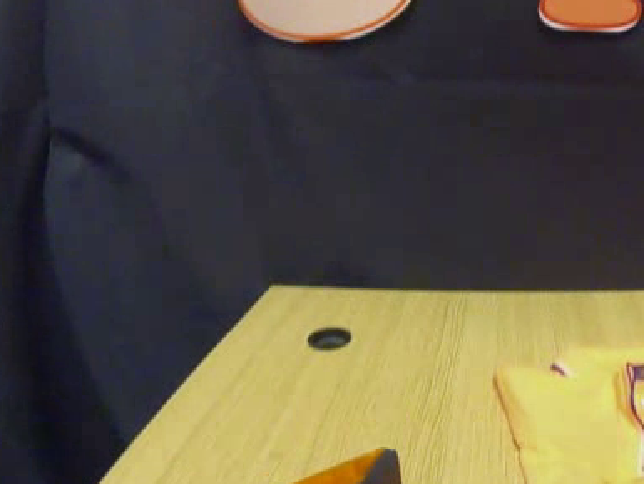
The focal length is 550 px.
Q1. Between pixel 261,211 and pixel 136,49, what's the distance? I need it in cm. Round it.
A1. 32 cm.

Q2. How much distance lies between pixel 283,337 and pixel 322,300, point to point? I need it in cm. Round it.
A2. 11 cm.

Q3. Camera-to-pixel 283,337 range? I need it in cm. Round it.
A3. 59 cm.

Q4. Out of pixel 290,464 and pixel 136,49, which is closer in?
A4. Pixel 290,464.

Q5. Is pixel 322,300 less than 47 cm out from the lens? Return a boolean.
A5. False

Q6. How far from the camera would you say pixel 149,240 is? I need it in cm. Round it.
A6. 74 cm.

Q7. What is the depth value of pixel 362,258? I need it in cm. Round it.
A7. 70 cm.

